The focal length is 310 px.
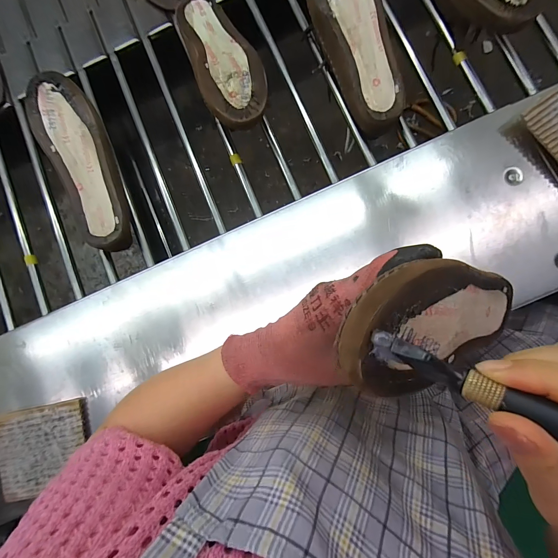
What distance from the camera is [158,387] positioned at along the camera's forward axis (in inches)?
11.89

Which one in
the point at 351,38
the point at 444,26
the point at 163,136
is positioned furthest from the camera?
the point at 163,136

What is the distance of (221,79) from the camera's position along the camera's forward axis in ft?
1.404

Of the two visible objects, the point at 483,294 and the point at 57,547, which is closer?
the point at 57,547

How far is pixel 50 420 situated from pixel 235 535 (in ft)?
1.236

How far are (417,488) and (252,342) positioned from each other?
174mm

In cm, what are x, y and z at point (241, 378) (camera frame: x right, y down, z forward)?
(-3.0, 8.0, 24.5)

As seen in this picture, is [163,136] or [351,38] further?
[163,136]

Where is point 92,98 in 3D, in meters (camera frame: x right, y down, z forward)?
(-0.325, -0.316, 0.534)

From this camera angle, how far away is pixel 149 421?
0.285 meters

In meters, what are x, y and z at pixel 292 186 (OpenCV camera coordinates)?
(0.021, -0.146, 0.480)

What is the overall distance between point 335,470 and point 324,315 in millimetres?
115

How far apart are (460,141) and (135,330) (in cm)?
51.7

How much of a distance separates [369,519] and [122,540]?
151mm

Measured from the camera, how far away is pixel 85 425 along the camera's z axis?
41.9 cm

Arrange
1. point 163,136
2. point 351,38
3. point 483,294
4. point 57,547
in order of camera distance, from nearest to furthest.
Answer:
point 57,547 < point 483,294 < point 351,38 < point 163,136

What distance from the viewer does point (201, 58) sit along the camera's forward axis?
444 millimetres

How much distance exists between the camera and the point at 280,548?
164 millimetres

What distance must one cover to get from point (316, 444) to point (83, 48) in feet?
2.337

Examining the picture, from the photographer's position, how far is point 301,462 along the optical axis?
0.735 ft

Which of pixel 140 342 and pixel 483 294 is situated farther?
pixel 140 342

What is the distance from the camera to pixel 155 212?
2.298 feet

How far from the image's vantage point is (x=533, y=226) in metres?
0.391
